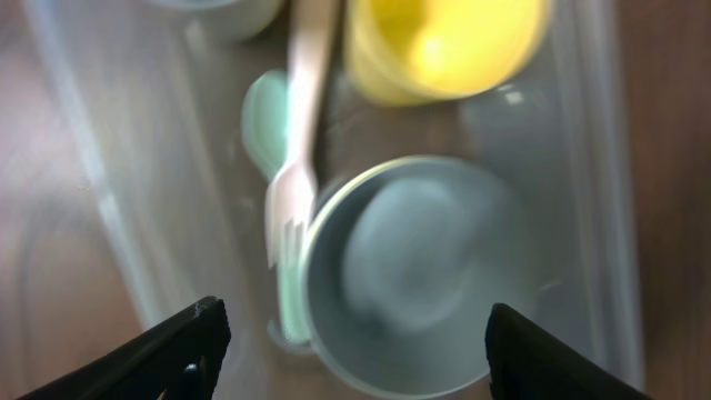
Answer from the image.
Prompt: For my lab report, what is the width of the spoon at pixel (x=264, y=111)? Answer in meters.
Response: 0.026 meters

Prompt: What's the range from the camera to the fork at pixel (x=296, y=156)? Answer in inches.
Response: 8.2 inches

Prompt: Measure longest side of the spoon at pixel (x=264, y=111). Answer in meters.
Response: 0.058 meters

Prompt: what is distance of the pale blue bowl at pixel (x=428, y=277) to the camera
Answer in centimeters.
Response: 20.9 centimeters

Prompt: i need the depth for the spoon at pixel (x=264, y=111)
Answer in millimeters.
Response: 212 millimeters

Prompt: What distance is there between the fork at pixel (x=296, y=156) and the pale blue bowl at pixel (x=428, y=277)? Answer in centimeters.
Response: 10.4 centimeters

